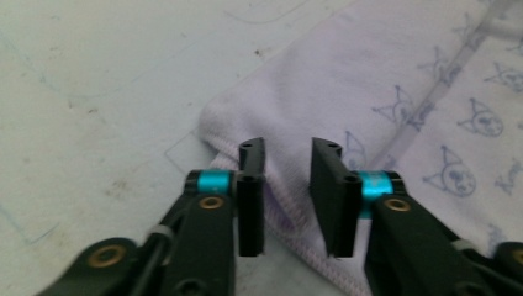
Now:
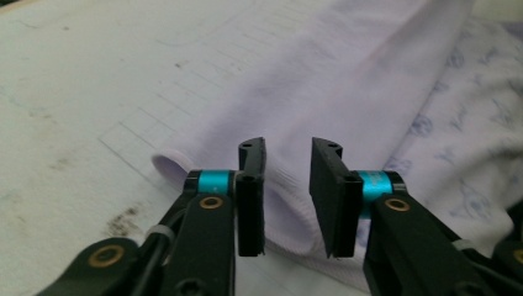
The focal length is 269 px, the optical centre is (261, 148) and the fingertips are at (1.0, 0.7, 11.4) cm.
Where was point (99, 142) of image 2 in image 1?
[166, 159]
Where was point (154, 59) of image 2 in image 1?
[226, 40]
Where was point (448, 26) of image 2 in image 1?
out of view
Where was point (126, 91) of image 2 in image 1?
[194, 84]
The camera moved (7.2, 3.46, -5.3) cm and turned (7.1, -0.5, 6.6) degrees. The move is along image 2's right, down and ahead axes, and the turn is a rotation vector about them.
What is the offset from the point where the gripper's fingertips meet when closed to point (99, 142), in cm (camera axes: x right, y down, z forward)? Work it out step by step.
Same point in image 1: (166, 159)
Lens distortion: small
With the camera's turn undone = (166, 159) rotated by (-7.1, 0.5, -6.6) degrees = (171, 204)
Parallax in x = 171 - 99 = 72 px
Pixels from centre = 171 - 261 = -90 px
Depth = (focal length * move right - pixels from centre * move ahead) / parallax = (269 * 7.2 - (-90) * (-5.3)) / 72 = (1936.8 - 477) / 72 = 1459.8 / 72 = 20.3 cm
Right of the camera ≈ -12.4 cm
Down from the camera ≈ -0.4 cm
Offset = (right, down, depth) - fingertips = (-12.4, -0.4, 20.3) - (1.0, 0.7, 11.4) = (-13.4, -1.1, 8.9) cm
Between the fingers? no
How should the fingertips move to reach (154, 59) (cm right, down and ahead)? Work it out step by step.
Same point in image 1: (226, 40)
Lens distortion: small
With the camera's turn undone = (226, 40) rotated by (-7.1, 0.5, -6.6) degrees = (220, 81)
Parallax in x = 220 - 154 = 66 px
Pixels from centre = 220 - 261 = -41 px
Depth = (focal length * move right - pixels from centre * move ahead) / parallax = (269 * 7.2 - (-41) * (-5.3)) / 66 = (1936.8 - 217.3) / 66 = 1719.5 / 66 = 26.1 cm
Right of the camera = (x - centre x) * depth / focal length = (154 - 261) * 26.1 / 269 = -10.4 cm
Down from the camera = (y - centre y) * depth / focal length = (59 - 148) * 26.1 / 269 = -8.6 cm
Offset = (right, down, depth) - fingertips = (-10.4, -8.6, 26.1) - (1.0, 0.7, 11.4) = (-11.4, -9.3, 14.7) cm
Between the fingers? no
